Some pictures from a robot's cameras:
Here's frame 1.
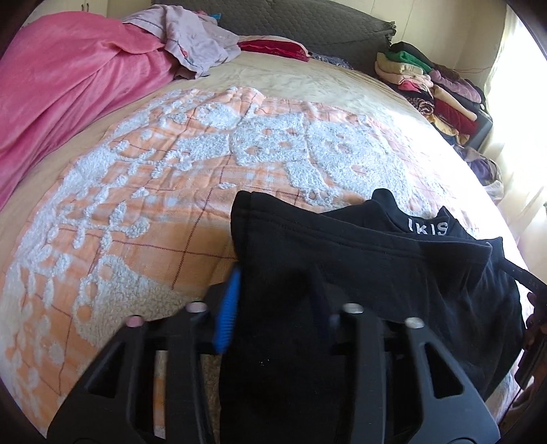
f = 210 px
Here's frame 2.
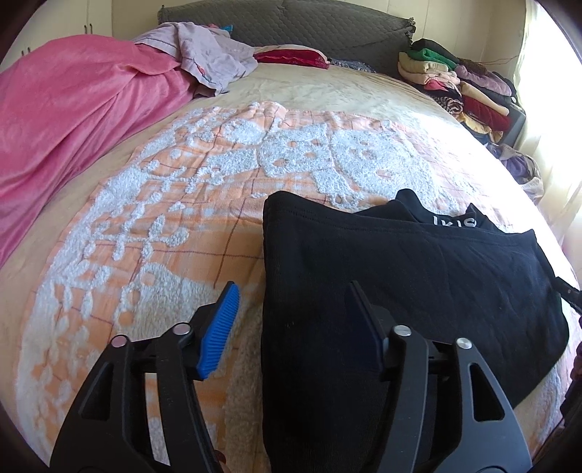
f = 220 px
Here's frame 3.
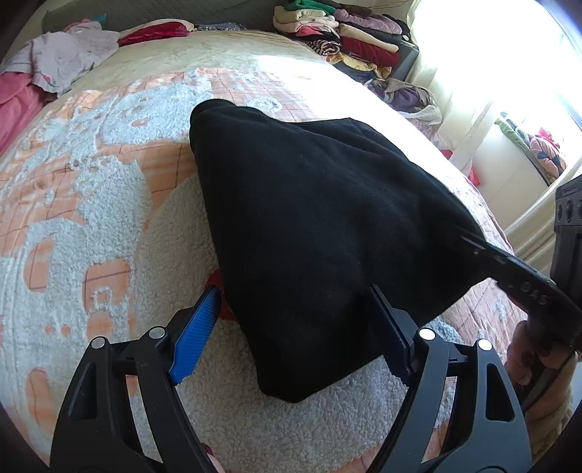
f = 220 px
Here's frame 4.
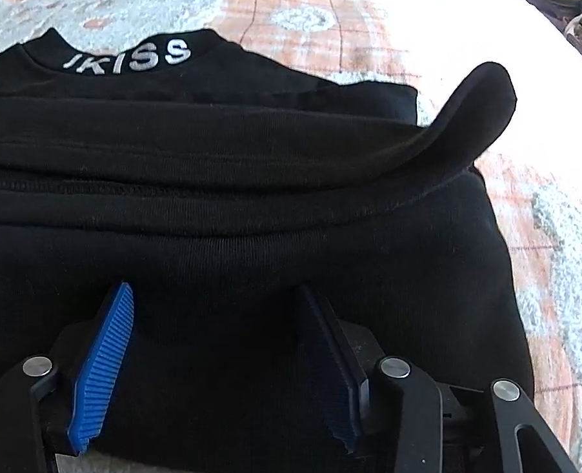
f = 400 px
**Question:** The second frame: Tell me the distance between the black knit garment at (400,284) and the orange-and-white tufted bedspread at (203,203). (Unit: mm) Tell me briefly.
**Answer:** Just about 192 mm.

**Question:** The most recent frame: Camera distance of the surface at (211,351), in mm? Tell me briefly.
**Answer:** That's 118 mm.

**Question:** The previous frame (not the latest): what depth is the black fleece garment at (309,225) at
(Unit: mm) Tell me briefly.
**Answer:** Maybe 123 mm.

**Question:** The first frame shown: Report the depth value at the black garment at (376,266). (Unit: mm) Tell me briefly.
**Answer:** Looks like 135 mm.

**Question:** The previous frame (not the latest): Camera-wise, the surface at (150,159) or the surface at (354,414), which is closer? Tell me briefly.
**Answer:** The surface at (354,414) is nearer the lens.

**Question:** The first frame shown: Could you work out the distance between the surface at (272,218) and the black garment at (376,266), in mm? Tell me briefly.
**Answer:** Straight line: 82 mm.

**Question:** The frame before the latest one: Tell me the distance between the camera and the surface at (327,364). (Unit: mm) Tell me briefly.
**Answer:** Somewhere near 93 mm.

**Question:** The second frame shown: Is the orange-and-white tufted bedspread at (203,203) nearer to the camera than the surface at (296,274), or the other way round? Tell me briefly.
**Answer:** The surface at (296,274), I think.

